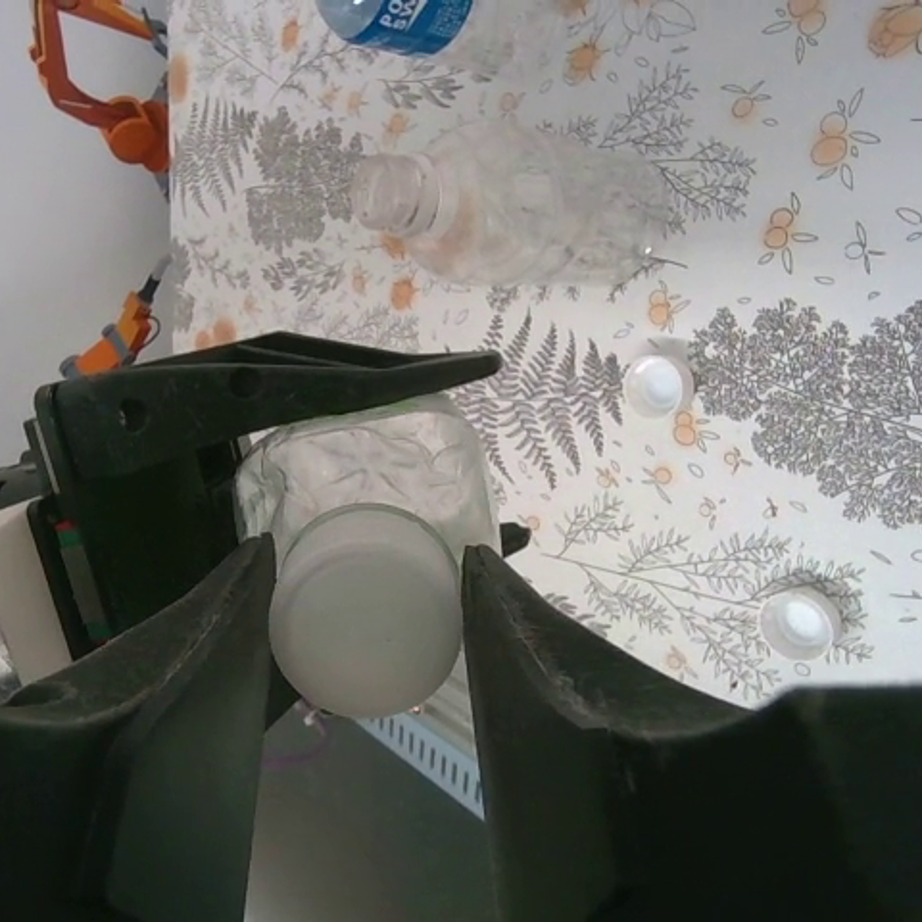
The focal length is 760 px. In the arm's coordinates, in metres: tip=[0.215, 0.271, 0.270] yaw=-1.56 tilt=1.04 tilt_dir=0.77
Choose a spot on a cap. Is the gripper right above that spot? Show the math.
Cap: pixel (363, 629)
Going straight down, the gripper lands at: (850, 428)
Error right in the picture ≈ 0.015 m (as if seen from straight overhead; perspective puts the point's pixel left of the landing spot)
Error up in the picture ≈ -0.006 m
Picture right, in the arm's axes = (cos(yaw), sin(yaw)) = (cos(-1.56), sin(-1.56)) = (0.011, -1.000)
Picture up, in the arm's axes = (-sin(yaw), cos(yaw)) = (1.000, 0.011)
Move = error right × picture right + error up × picture up = 0.015 × (0.011, -1.000) + (-0.006) × (1.000, 0.011) = (-0.006, -0.015) m
Target = tip + move = (0.215, 0.271) + (-0.006, -0.015) = (0.209, 0.256) m
Distance to move = √((-0.006)² + (-0.015)²) = 0.016 m
Lined up (within 0.02 m)? 0.016 < 0.02, so yes
